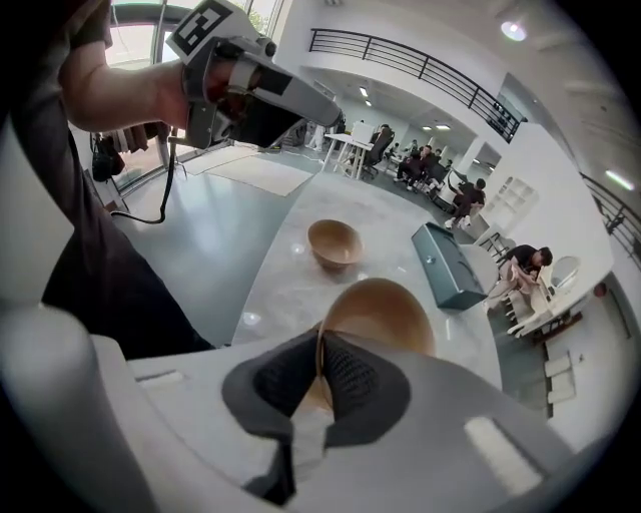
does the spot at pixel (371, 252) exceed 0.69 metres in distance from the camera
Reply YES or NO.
NO.
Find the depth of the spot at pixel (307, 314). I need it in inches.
About 9.2 inches.
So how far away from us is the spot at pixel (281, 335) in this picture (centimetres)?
About 20.4 centimetres.
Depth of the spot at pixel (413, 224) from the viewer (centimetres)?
About 54.2 centimetres.
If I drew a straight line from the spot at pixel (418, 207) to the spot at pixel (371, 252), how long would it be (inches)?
About 22.4 inches.
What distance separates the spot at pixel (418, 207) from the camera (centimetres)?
About 70.0 centimetres.
